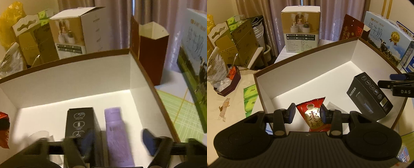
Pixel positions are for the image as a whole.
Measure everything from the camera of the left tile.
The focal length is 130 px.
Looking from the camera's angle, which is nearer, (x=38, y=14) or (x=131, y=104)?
(x=131, y=104)

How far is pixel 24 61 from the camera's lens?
92.7 centimetres

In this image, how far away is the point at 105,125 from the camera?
0.24m

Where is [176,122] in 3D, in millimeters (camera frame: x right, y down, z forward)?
(153, 80, 237)

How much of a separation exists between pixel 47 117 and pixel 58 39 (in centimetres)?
23.4

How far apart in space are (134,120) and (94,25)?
0.27m

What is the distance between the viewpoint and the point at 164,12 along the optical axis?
896mm

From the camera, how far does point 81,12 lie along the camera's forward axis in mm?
311

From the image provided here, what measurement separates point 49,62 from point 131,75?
0.587 feet

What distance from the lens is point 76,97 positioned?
0.32m

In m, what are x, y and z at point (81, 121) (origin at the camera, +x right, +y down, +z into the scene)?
(-0.032, 0.053, 0.182)

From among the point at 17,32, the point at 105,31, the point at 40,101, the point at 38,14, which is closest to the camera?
the point at 40,101

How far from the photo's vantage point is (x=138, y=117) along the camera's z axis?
26.2 cm

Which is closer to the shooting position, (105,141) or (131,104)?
(105,141)

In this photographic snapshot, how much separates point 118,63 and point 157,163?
23.1 cm

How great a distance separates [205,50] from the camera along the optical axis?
20.8 cm
